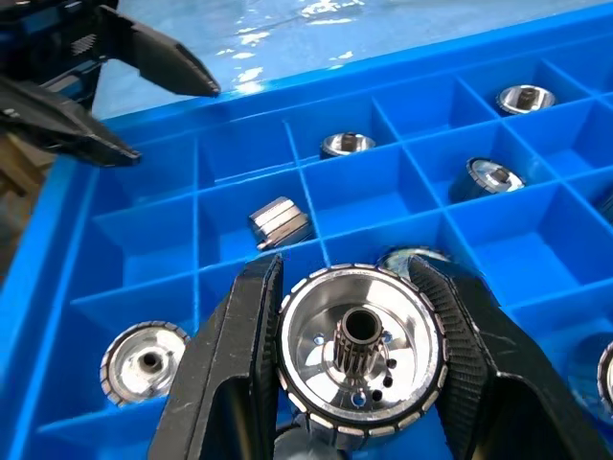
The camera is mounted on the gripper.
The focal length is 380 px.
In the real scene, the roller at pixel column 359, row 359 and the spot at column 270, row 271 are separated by 0.029 metres, point to point.
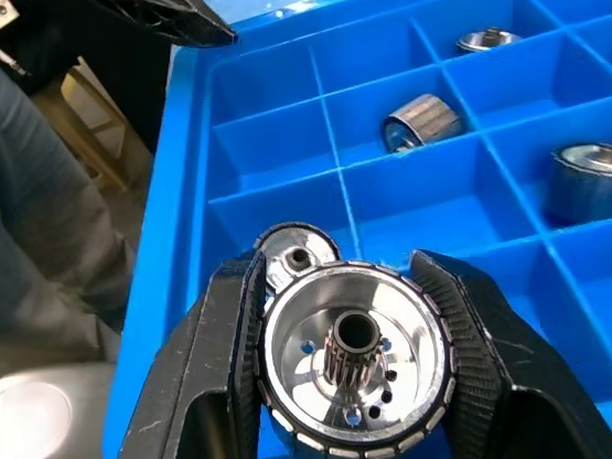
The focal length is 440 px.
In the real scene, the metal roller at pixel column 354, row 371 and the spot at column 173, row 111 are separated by 0.158 metres, point to point.
